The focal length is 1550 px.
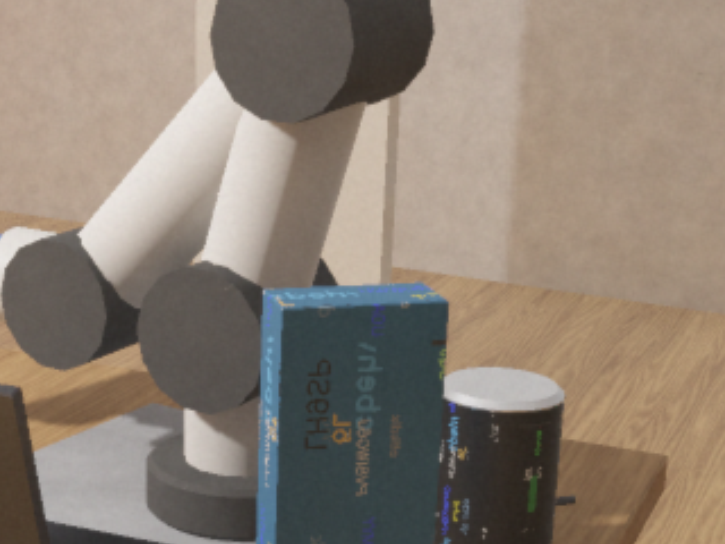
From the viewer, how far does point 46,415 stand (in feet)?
3.845

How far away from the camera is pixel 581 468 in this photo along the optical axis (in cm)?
112.1

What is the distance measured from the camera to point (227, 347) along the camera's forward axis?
3.060ft

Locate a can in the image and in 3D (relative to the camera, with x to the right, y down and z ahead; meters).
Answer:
(497, 470), at (0.077, 0.115, 0.913)

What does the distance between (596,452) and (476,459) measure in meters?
0.262

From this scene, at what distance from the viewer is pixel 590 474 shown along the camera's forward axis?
1.109 meters

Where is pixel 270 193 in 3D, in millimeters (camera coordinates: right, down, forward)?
(-54, -46, 918)

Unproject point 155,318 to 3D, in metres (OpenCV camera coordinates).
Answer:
(-0.127, 0.028, 0.954)

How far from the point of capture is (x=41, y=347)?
105.8cm

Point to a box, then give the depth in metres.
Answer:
[347, 461], 0.812 metres

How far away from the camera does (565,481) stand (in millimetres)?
1093

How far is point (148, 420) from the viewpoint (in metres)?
1.171

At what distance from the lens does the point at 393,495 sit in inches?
32.47
